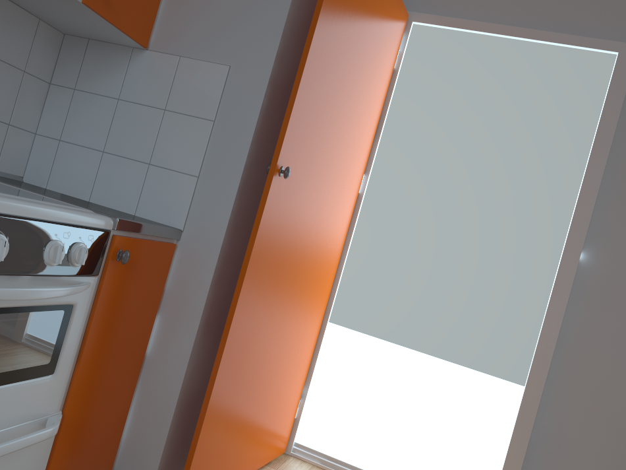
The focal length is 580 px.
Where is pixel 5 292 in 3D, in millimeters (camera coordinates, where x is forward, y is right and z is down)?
(1135, -609, 114)

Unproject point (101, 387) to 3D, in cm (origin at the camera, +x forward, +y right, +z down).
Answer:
(165, -60, 43)

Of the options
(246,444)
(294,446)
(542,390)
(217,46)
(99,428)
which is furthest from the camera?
(294,446)

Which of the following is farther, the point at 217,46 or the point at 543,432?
the point at 543,432

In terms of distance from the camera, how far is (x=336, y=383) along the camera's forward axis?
9.14 m

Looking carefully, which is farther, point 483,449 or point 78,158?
point 483,449

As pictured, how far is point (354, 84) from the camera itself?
2216 mm

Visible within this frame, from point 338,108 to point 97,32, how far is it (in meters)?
0.86

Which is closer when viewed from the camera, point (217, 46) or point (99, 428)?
point (99, 428)

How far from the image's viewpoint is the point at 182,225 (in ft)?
6.09

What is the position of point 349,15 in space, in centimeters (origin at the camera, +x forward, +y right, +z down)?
(200, 12, -75)

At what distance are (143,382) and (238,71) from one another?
1039mm

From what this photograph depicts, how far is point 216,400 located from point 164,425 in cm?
18

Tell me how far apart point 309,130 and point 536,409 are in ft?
4.73

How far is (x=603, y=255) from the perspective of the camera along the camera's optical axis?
7.82 ft

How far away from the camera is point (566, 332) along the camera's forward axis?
7.87 feet

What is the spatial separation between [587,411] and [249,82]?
5.94 ft

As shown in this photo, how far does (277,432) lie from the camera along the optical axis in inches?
95.4

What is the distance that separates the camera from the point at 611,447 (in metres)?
2.33

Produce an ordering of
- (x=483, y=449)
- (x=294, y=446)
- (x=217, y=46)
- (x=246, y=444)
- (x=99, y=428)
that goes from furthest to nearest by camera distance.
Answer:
(x=483, y=449)
(x=294, y=446)
(x=246, y=444)
(x=217, y=46)
(x=99, y=428)

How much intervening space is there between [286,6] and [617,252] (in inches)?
63.2

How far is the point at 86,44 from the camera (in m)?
2.01

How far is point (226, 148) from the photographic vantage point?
185 cm
